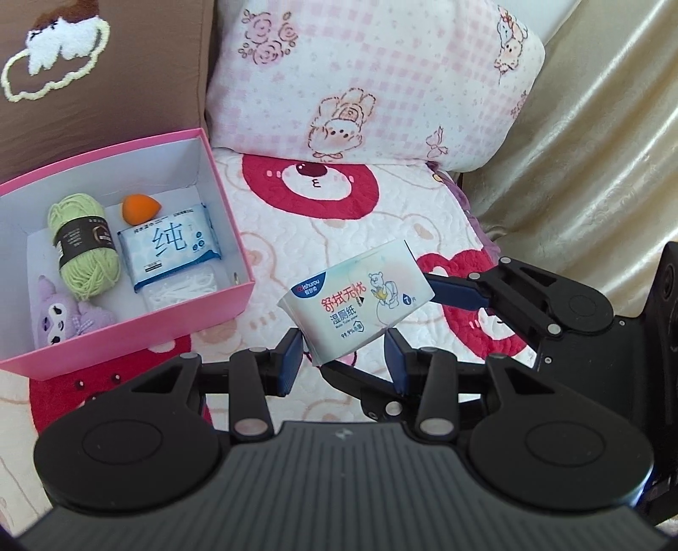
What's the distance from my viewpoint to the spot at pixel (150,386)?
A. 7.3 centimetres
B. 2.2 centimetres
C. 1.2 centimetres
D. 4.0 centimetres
A. 7.3 centimetres
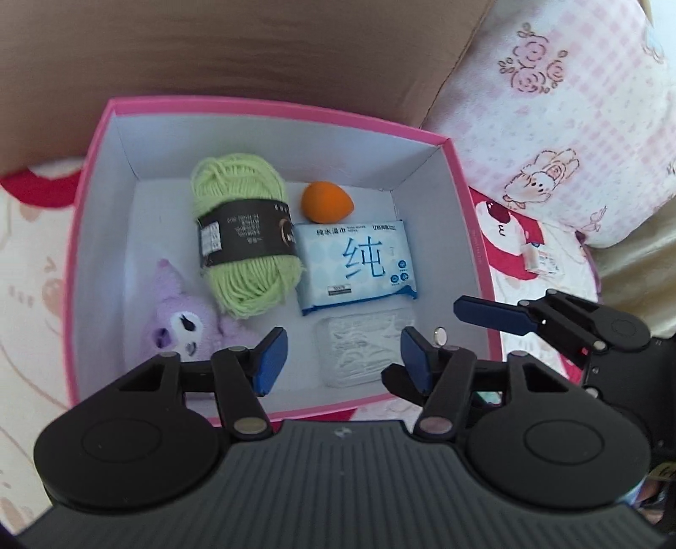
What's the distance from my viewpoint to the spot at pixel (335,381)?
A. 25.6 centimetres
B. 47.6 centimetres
A. 25.6 centimetres
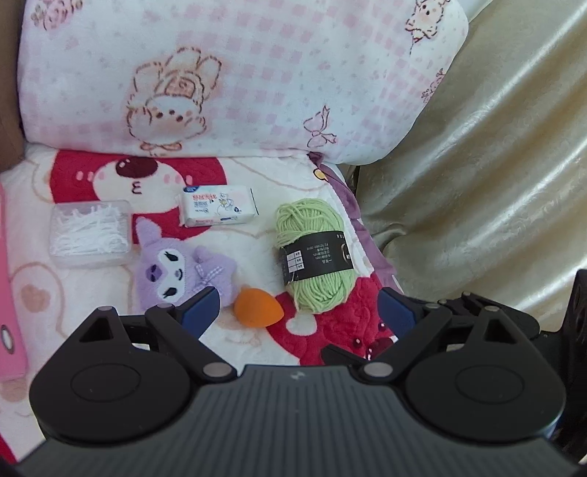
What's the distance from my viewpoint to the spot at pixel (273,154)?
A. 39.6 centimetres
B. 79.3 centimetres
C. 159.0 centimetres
A. 39.6 centimetres
